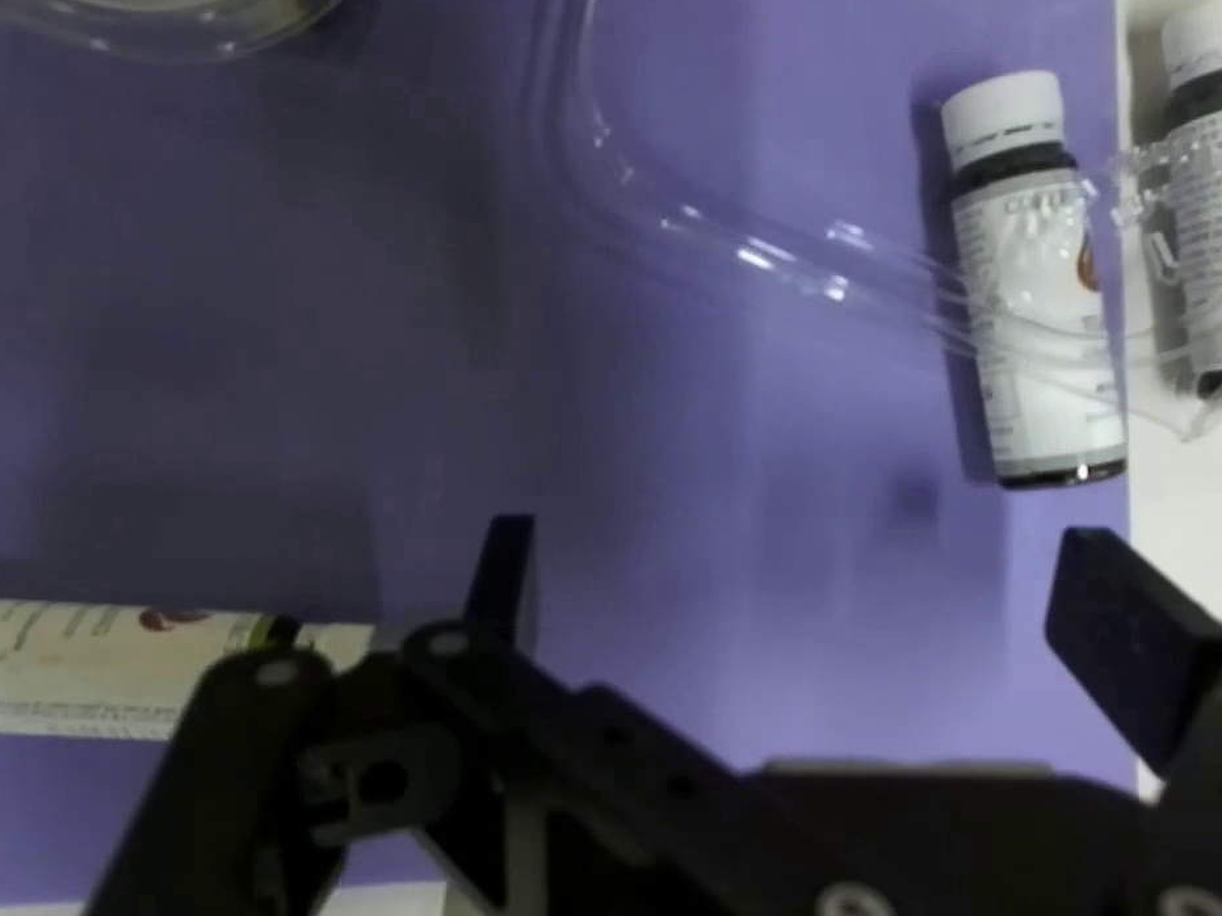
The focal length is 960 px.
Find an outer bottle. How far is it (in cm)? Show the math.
Pixel: (33, 668)
Edge pixels: (102, 737), (108, 605)
Span in pixels = √((108 - 102)² + (737 - 605)²) = 132 px
True span ≈ 2.3 cm
Depth = focal length × true span / span in pixels = 960 × 2.3 / 132 = 16.7 cm
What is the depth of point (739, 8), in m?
0.202
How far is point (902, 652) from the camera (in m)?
0.204
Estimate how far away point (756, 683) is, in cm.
20.2
